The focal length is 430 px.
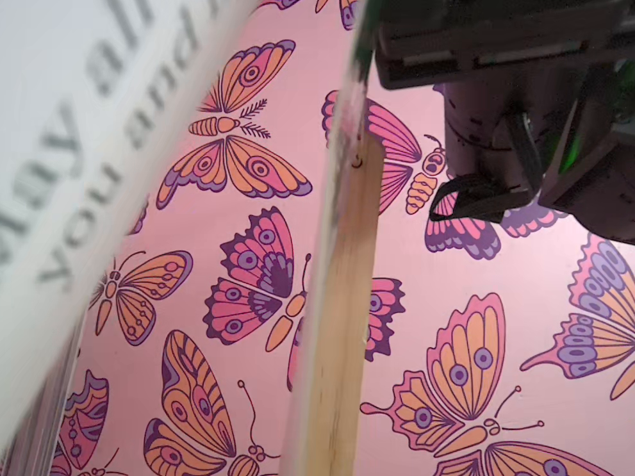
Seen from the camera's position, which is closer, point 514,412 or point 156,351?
point 514,412

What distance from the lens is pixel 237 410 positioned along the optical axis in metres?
0.48

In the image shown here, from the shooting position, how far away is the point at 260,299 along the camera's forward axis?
0.52 meters

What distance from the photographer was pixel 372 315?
1.657 ft

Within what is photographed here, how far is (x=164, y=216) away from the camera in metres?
0.56

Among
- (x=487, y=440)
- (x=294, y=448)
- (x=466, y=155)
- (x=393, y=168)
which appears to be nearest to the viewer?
(x=294, y=448)

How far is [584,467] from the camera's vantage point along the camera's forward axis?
0.45m

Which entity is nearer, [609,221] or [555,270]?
[609,221]

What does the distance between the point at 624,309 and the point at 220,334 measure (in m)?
0.45

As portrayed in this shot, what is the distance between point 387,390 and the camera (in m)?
0.48

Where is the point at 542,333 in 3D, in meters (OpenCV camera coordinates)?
(0.244, 0.100, 0.490)

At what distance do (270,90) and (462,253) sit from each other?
317mm

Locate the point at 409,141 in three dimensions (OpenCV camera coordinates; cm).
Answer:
(11.0, -11.0, 56.4)

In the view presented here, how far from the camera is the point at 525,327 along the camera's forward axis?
49.3cm

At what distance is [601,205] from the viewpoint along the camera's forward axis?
0.744 feet

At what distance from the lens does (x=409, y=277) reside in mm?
515

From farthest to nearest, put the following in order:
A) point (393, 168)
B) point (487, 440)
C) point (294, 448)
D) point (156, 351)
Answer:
1. point (393, 168)
2. point (156, 351)
3. point (487, 440)
4. point (294, 448)

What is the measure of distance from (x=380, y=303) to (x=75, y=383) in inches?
15.20

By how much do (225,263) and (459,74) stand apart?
418 millimetres

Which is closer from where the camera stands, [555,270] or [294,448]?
[294,448]

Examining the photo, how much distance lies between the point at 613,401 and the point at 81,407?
1.962 ft

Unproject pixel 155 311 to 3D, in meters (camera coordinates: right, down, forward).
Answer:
(-0.205, 0.087, 0.520)

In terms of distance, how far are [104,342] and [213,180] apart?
0.778 feet
